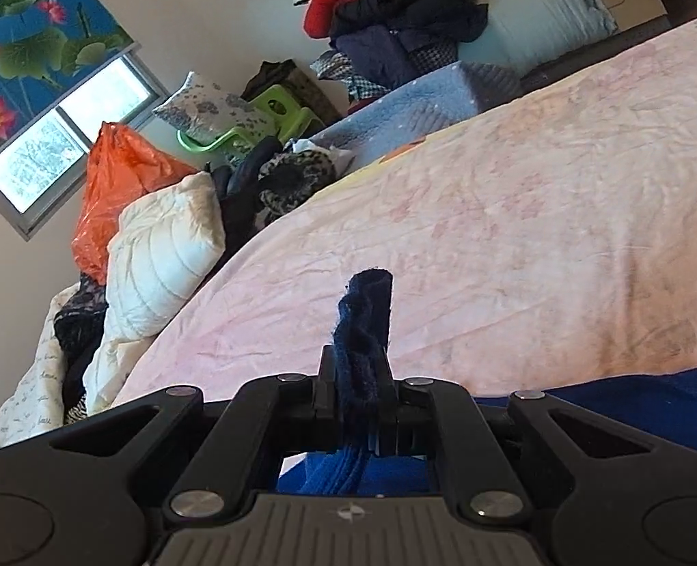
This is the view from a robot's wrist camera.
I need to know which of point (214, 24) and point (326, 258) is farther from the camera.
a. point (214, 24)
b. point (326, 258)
a
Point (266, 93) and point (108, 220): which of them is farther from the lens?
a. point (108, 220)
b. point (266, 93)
b
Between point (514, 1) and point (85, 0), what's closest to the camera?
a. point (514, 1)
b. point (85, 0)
a
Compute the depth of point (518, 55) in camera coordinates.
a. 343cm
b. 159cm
b
